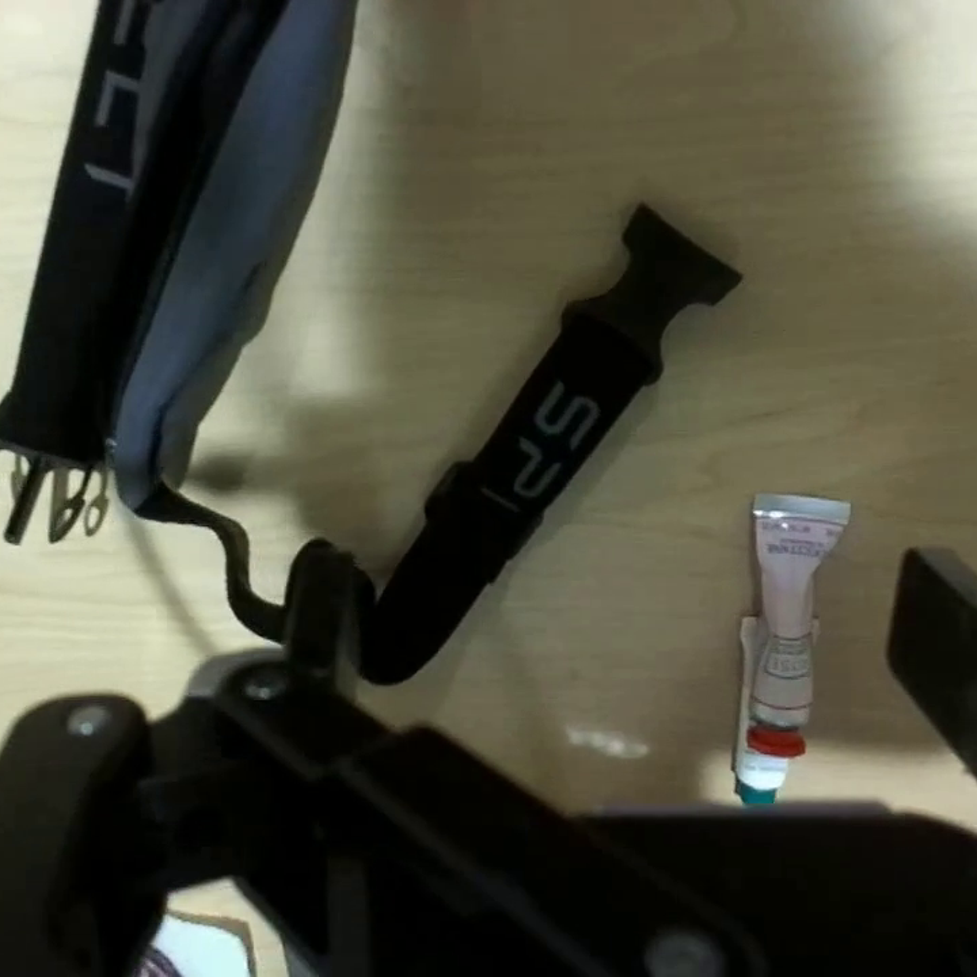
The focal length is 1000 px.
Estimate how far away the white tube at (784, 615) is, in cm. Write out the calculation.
Physical size ≈ 7.0 cm
Opposite edges: (768, 724), (803, 497)
Apparent size = sqrt((803 - 768)^2 + (724 - 497)^2) = 230 px
Distance = focal length * physical size / apparent size = 1000 * 7.0 / 230 = 30.4 cm
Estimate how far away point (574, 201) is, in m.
0.270
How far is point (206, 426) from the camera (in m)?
0.304
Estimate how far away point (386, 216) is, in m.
0.274
